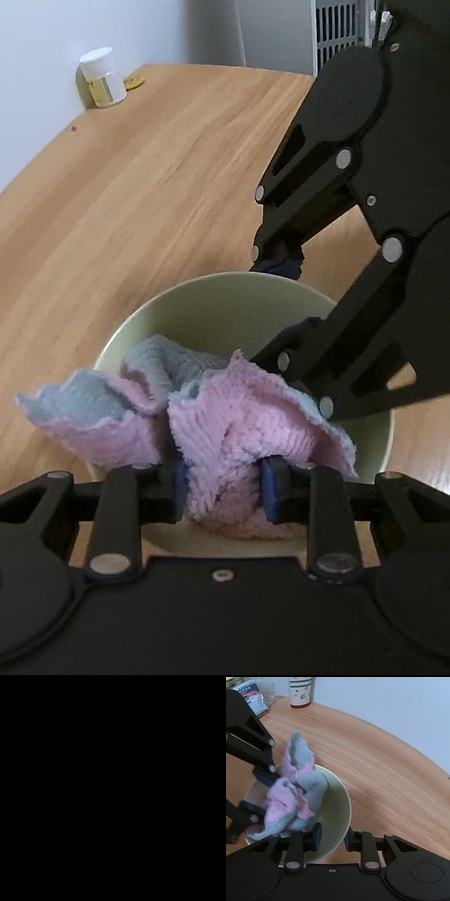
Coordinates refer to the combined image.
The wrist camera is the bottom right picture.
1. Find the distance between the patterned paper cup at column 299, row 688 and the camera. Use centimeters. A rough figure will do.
about 31 centimeters
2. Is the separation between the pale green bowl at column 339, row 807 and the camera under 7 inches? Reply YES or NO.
YES
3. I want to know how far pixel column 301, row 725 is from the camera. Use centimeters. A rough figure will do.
about 32 centimeters
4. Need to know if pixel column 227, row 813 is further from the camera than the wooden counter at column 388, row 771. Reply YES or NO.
NO
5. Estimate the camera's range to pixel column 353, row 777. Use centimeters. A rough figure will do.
about 24 centimeters
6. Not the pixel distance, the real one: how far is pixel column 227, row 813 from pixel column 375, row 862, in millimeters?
about 112 millimeters
